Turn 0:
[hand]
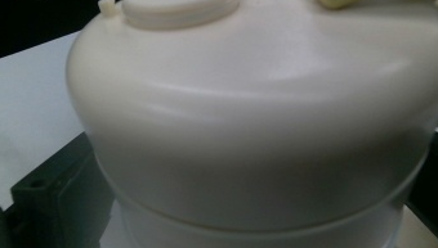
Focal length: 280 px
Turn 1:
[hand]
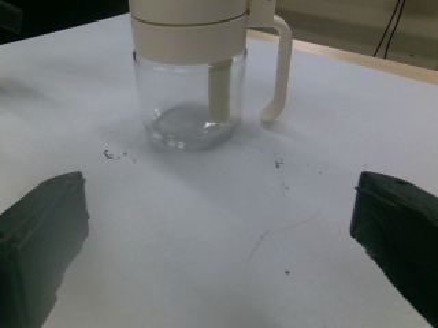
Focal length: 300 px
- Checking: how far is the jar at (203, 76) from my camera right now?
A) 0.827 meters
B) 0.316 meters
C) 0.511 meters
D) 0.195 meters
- D
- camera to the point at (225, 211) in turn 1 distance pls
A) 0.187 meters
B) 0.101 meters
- A
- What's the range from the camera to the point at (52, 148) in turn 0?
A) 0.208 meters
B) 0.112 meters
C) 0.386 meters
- A
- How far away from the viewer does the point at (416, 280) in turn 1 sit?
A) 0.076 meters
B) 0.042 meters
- A
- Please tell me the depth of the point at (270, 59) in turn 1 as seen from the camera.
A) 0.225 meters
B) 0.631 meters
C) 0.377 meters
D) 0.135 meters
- C
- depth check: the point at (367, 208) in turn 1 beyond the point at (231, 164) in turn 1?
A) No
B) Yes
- A
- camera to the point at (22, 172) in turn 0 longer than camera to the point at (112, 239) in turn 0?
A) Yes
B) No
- A
